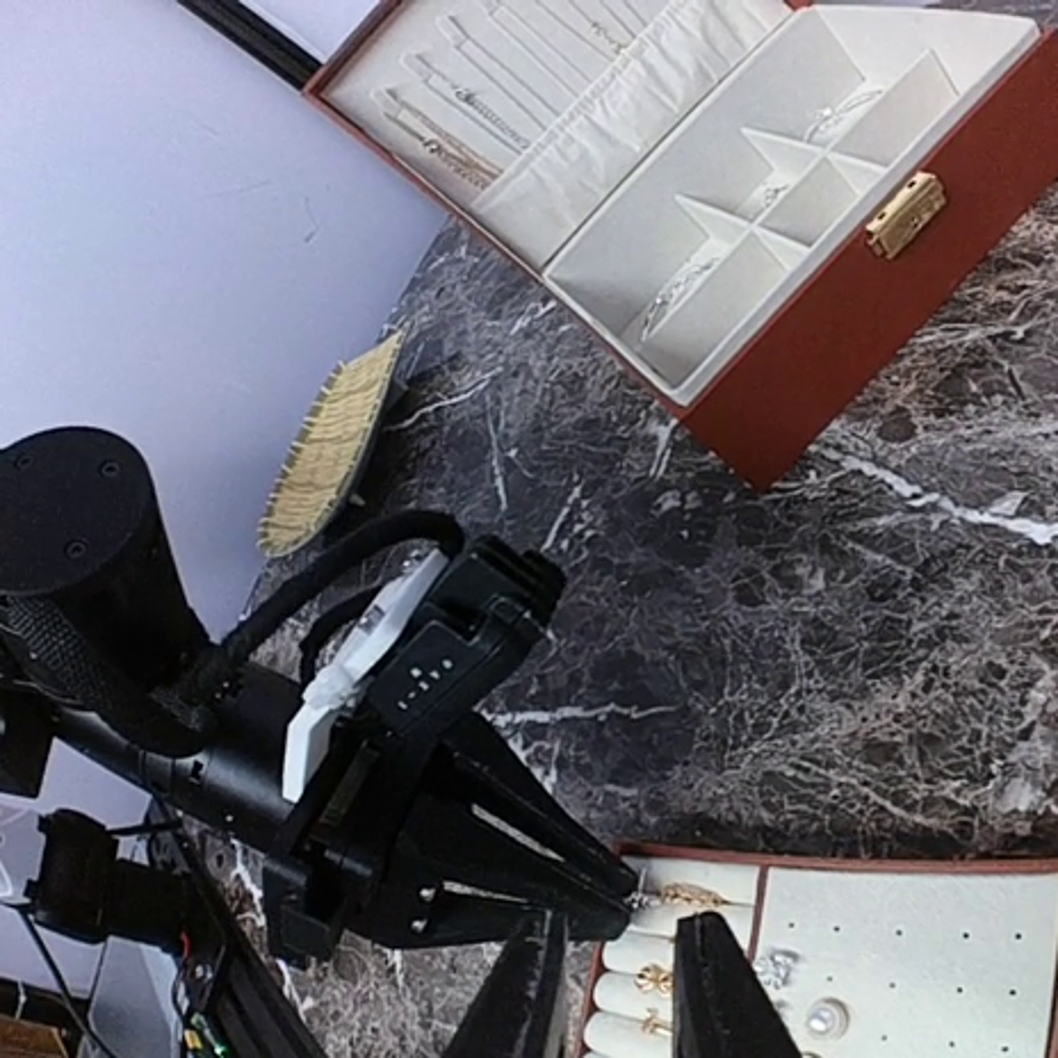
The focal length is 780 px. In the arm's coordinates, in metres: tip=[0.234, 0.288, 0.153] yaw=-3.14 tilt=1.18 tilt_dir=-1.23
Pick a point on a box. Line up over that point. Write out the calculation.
Box: pixel (742, 245)
Going straight down, the gripper lands at: (924, 962)
Error right in the picture: about -0.014 m
Error up in the picture: about 0.297 m
Picture right, in the arm's axes = (cos(yaw), sin(yaw)) = (cos(-3.14), sin(-3.14)) = (-1.000, -0.002)
Picture up, in the arm's axes = (-sin(yaw), cos(yaw)) = (0.002, -1.000)
Move = error right * picture right + error up * picture up = -0.014 * (-1.000, -0.002) + 0.297 * (0.002, -1.000) = (0.015, -0.297) m
Target = tip + move = (0.234, 0.288) + (0.015, -0.297) = (0.249, -0.009) m
Distance to move = sqrt(0.015^2 + (-0.297)^2) = 0.297 m
Already lined up (within 0.02 m)? 0.297 >= 0.02, so no
